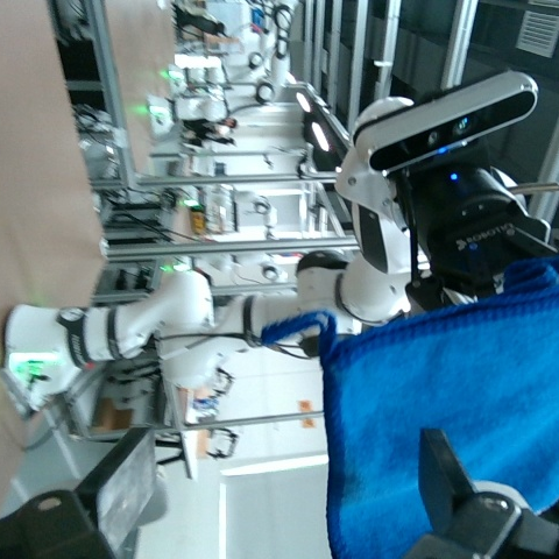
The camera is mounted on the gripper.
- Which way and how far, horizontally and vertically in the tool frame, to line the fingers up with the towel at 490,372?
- right: 0.079m, up: 0.027m
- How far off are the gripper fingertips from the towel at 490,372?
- 0.084m
